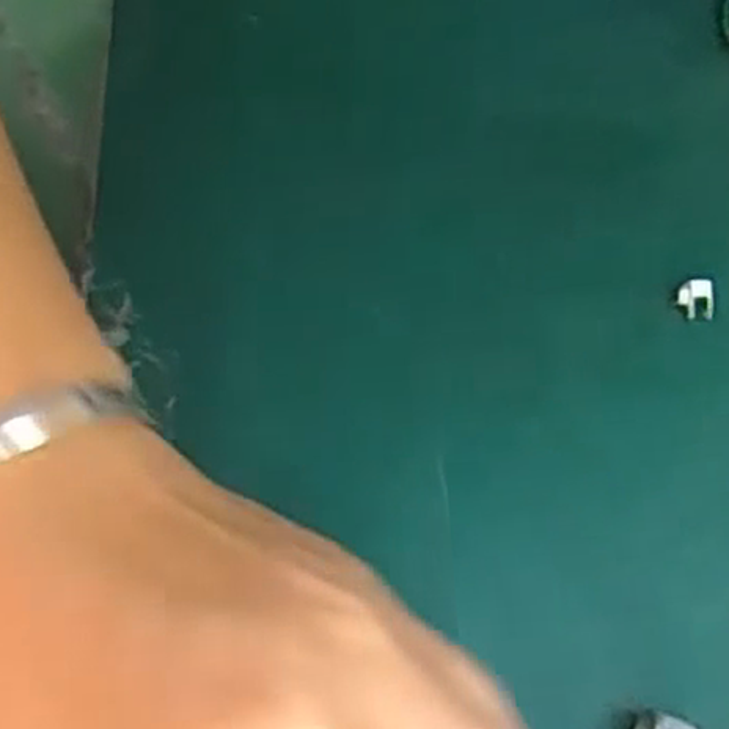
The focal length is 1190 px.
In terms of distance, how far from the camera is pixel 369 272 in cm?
30.8

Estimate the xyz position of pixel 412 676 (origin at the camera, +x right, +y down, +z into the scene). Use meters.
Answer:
(0.008, 0.052, 0.201)

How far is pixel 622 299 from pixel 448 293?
4.5 cm

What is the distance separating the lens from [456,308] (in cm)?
30.3

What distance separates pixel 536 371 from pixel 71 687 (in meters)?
0.148

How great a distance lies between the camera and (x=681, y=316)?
12.05 inches

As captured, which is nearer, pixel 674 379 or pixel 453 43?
pixel 674 379

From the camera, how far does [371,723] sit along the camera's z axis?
7.54 inches

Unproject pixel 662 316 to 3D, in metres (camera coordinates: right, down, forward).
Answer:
(0.077, -0.013, 0.306)

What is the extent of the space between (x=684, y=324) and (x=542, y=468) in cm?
5.6

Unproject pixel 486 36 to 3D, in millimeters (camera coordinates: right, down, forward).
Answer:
(35, -94, 333)

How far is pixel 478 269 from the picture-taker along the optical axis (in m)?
0.307

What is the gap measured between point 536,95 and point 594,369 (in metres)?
0.082

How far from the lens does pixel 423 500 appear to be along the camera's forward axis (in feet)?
0.933

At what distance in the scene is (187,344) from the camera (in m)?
0.299

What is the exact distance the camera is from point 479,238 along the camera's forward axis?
0.310m

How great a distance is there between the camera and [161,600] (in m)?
0.193

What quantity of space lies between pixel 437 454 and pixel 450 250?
5.6cm

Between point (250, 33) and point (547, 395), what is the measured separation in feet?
0.427
